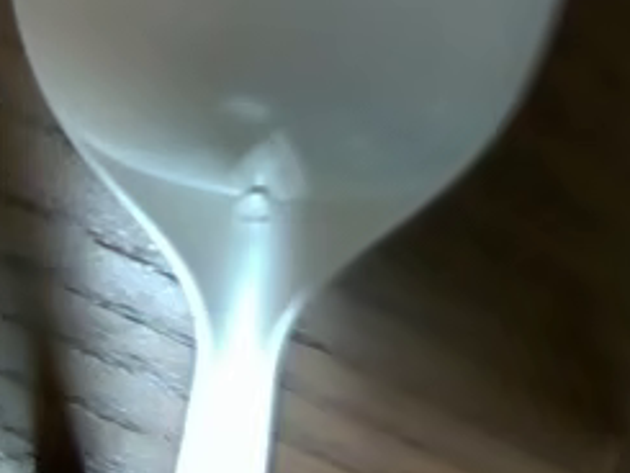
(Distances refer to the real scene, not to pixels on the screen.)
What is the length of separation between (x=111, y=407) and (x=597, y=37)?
60 mm

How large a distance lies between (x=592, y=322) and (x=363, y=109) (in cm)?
3.5

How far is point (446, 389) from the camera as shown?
8.8 cm

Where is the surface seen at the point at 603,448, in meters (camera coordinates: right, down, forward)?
(0.033, 0.024, 0.095)

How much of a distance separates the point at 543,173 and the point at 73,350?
4.8cm

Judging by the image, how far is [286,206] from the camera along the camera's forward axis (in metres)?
0.071

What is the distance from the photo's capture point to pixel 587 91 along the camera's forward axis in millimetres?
68

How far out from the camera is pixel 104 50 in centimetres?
6.4

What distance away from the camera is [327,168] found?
0.228 feet

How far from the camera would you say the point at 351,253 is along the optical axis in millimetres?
75

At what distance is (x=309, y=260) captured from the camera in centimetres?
7.5

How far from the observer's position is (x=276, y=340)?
0.267 ft

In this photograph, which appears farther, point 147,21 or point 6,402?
point 6,402

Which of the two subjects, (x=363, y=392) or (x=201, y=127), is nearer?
(x=201, y=127)

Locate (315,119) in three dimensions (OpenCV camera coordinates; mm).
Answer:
(0, -9, 67)

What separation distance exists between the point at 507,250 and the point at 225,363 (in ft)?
0.097

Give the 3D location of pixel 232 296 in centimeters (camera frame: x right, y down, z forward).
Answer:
(-0.7, 0.5, 7.6)

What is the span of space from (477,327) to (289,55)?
3.5cm

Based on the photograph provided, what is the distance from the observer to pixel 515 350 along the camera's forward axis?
0.280ft

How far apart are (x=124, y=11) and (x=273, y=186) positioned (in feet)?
0.059
